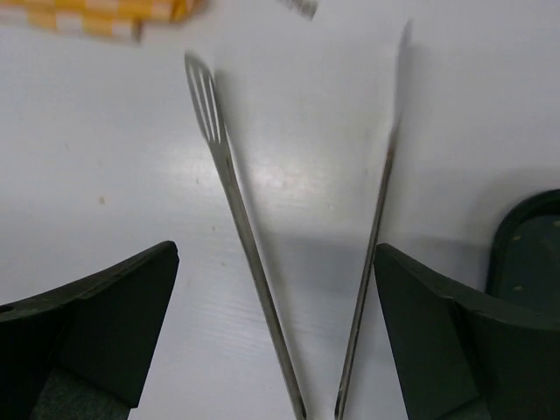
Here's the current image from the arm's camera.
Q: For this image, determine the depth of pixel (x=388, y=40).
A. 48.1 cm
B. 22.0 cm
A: B. 22.0 cm
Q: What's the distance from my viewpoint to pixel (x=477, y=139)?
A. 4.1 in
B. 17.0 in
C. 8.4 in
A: C. 8.4 in
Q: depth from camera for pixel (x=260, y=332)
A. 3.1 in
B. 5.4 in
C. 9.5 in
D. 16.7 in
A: C. 9.5 in
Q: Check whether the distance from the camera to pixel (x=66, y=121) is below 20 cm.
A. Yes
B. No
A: B. No
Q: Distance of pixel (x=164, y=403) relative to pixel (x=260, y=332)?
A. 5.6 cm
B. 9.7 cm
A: B. 9.7 cm
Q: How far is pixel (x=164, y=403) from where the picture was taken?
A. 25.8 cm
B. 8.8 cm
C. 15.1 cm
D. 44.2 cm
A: A. 25.8 cm
